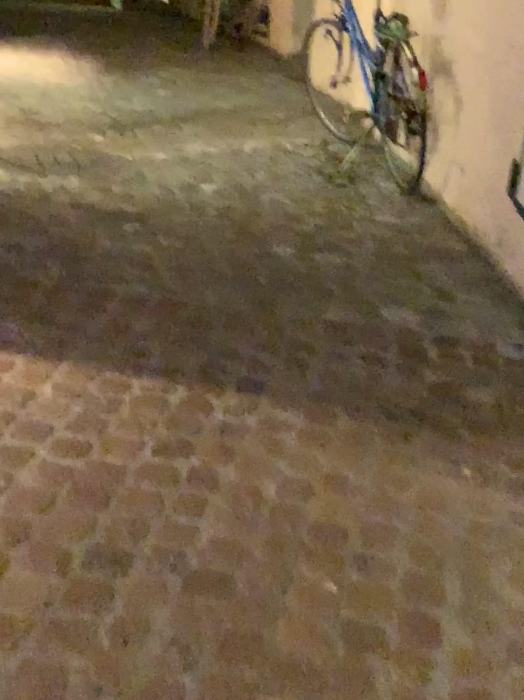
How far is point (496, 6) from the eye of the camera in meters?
3.64

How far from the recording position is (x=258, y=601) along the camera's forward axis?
1.85 m

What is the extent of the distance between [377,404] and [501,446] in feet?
1.13

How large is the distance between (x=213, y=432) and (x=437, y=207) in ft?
7.38

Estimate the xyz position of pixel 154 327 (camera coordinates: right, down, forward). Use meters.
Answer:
(-0.32, -0.07, 2.91)

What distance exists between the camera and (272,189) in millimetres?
4538

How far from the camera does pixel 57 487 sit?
2.12 m

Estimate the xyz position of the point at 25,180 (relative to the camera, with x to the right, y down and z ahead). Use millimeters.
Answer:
(-1036, -739, 4346)

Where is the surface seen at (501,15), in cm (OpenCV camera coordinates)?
(87, -121, 358)

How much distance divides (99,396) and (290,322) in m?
0.75

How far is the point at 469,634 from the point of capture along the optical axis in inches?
71.4

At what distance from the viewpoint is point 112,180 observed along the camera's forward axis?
447 centimetres

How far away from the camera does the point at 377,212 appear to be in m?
4.27

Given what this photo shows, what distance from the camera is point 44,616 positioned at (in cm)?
176

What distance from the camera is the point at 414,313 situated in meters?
3.16

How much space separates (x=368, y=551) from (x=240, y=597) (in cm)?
31
